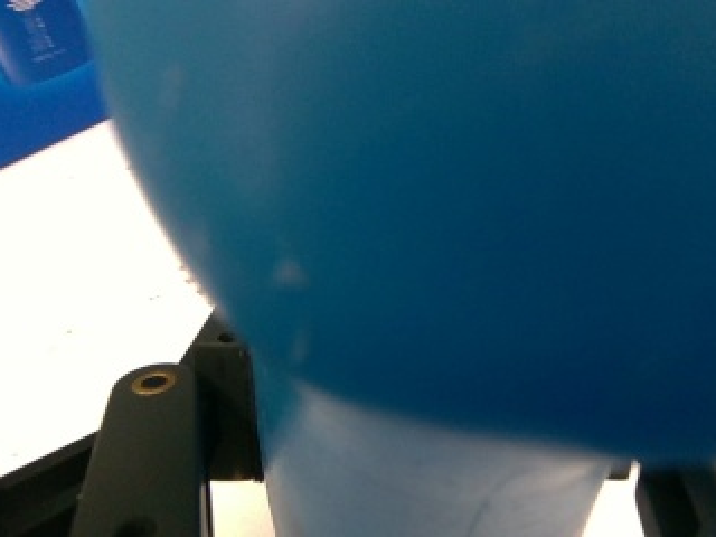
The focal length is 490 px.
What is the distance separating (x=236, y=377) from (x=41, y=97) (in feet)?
1.199

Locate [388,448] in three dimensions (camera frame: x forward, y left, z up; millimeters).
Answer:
(61, -4, -23)

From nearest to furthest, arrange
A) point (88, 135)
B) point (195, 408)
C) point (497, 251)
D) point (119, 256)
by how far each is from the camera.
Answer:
point (497, 251), point (195, 408), point (119, 256), point (88, 135)

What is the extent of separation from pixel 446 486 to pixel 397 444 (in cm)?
1.0

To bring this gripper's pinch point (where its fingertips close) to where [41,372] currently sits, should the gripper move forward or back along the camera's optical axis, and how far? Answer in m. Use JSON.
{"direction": "forward", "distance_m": 0.117}

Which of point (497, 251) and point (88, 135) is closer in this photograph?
point (497, 251)

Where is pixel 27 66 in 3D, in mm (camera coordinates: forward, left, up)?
(333, 230, 141)

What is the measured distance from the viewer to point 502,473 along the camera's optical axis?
62mm

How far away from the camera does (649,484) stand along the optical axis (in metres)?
0.068

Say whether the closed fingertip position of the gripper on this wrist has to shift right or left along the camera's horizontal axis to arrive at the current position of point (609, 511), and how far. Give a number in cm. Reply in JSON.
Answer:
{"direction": "right", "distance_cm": 8.4}

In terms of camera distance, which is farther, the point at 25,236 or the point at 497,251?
the point at 25,236

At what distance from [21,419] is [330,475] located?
20.8 centimetres

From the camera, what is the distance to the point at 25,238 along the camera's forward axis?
11.73 inches

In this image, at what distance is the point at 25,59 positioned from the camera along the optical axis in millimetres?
330

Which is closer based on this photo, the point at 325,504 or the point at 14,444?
the point at 325,504

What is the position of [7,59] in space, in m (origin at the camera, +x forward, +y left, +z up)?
(0.323, 0.236, 0.141)

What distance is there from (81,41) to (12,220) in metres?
0.141

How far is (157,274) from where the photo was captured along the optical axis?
0.271m

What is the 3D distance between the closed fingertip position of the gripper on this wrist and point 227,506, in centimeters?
12.5

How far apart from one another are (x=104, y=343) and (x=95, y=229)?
0.094 meters

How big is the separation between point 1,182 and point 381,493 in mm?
387

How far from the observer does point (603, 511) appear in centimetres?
17.8

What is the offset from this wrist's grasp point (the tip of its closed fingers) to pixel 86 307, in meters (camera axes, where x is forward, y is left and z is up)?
(0.144, 0.153, -0.015)

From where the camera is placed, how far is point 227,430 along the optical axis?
8.8 cm

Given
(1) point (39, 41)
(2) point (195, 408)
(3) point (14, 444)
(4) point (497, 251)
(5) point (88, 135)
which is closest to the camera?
(4) point (497, 251)

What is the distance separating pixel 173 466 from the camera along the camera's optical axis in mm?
60

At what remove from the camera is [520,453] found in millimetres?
59
